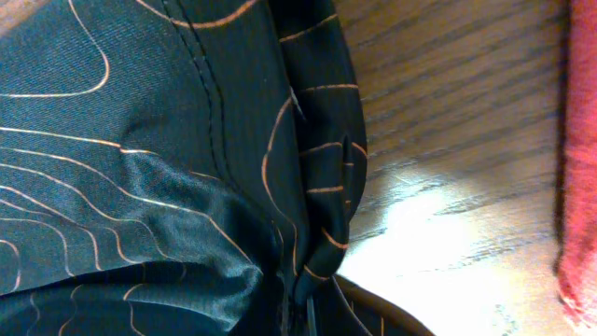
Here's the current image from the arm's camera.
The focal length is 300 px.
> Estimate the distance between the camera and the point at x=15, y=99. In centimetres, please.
9 centimeters
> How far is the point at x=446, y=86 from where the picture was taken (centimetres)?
7 centimeters
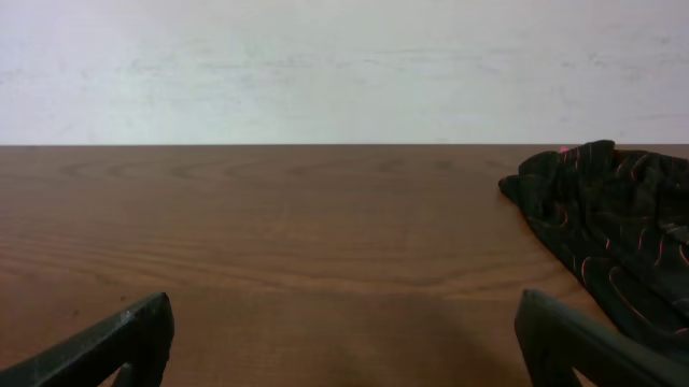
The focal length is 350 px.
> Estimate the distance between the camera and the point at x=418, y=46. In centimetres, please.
52 centimeters
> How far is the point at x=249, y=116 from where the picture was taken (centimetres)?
59 centimeters
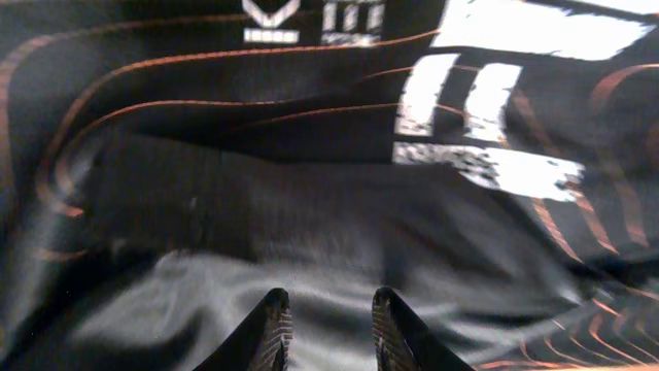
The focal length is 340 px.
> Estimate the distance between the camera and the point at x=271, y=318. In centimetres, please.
8 centimeters
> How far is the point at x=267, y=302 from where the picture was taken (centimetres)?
8 centimeters
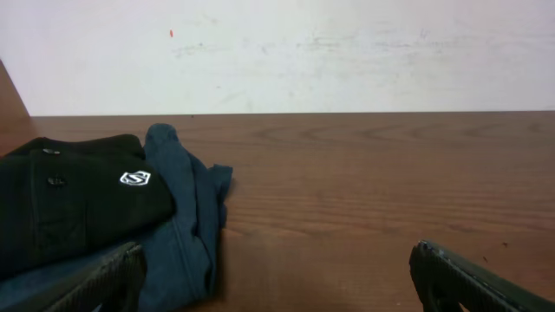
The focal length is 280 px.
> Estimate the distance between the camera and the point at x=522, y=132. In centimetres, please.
52 centimeters
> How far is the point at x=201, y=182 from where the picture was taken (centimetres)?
31 centimeters
